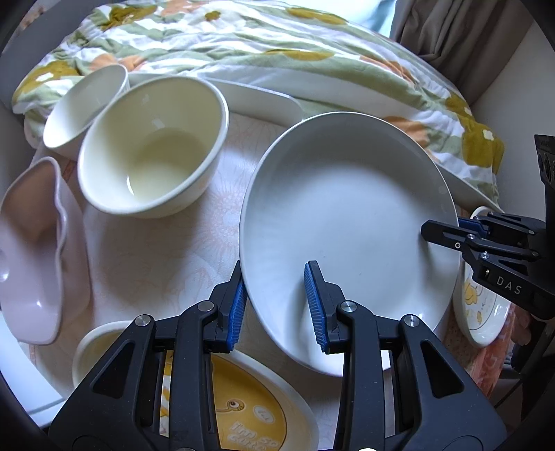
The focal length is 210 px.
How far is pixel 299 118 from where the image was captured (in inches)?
6.98

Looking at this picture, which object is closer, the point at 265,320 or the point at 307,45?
the point at 265,320

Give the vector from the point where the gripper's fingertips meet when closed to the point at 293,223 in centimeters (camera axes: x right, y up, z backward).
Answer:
(1.0, 2.8, -0.2)

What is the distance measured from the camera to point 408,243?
0.483ft

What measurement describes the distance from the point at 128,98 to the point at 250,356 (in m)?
0.220

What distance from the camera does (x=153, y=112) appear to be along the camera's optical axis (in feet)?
0.456

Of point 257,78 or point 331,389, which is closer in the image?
point 331,389

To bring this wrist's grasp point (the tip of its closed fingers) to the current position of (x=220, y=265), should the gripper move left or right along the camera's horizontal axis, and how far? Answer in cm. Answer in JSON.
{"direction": "left", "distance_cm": 4.1}

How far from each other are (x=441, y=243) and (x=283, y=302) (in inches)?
5.02

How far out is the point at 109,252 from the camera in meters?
0.136

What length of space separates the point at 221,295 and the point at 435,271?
16.3 centimetres

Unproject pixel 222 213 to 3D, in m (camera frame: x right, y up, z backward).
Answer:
(-0.042, 0.000, -0.159)

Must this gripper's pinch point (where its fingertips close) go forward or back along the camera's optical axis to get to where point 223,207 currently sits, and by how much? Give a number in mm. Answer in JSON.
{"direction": "forward", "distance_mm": 30}

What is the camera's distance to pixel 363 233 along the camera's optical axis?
5.65 inches

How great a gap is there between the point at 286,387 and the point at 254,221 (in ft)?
0.339

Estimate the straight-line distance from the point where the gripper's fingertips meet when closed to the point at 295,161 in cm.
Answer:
6.8

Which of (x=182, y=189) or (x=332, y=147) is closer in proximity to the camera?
(x=182, y=189)

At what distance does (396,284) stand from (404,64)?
84.3 cm

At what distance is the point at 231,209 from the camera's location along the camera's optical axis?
161mm

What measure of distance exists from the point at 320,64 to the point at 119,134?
43.8 cm

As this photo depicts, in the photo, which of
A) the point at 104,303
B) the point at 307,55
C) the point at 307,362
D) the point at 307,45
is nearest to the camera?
the point at 307,362

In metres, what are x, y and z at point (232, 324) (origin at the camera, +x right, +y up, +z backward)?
(-0.017, -0.043, -0.073)

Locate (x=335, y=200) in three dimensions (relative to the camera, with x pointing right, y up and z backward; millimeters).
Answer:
(40, 9, -145)

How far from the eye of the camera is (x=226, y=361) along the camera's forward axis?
0.391 feet

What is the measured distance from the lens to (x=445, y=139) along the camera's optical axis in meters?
0.447

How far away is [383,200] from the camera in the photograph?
0.153m

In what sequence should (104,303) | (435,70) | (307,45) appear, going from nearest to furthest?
(104,303) < (307,45) < (435,70)
